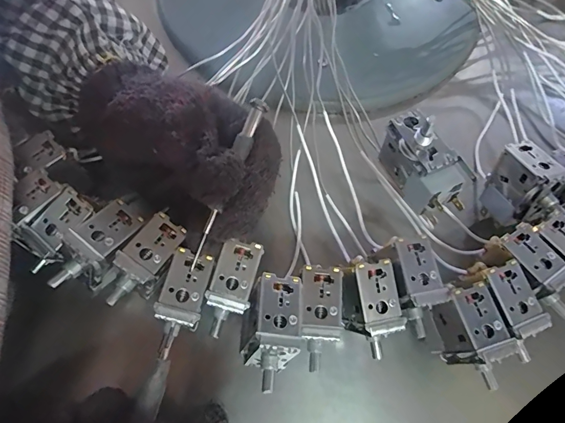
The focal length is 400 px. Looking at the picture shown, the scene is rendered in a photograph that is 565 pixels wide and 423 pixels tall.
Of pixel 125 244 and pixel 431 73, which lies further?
pixel 431 73

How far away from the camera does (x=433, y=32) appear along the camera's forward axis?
1.220ft

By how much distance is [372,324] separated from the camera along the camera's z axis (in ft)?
0.69

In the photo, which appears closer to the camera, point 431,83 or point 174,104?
point 174,104

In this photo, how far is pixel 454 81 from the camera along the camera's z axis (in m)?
0.36

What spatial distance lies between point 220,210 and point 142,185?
2.63 inches

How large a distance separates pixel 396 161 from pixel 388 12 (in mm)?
214

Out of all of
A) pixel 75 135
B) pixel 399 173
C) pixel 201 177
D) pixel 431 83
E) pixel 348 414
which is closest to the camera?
pixel 201 177

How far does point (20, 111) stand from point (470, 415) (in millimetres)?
839

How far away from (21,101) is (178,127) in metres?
0.14

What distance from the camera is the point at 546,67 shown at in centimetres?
36.3

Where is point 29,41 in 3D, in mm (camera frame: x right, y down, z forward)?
(-157, -105, 247)

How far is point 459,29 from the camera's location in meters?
0.37

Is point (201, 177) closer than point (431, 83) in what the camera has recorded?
Yes

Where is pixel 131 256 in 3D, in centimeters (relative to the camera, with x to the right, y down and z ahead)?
(-8.1, 2.4, 21.3)

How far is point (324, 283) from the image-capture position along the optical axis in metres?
0.21

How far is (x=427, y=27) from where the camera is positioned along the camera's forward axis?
1.234ft

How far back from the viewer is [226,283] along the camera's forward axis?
0.21 meters

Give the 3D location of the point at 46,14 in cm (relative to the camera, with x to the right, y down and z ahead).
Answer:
(-14.2, -11.9, 24.0)

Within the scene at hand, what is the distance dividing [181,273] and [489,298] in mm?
165

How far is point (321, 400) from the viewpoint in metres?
0.80

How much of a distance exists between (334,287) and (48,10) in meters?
0.23

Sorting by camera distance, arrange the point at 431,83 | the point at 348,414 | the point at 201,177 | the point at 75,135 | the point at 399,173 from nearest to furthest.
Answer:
the point at 201,177, the point at 399,173, the point at 75,135, the point at 431,83, the point at 348,414
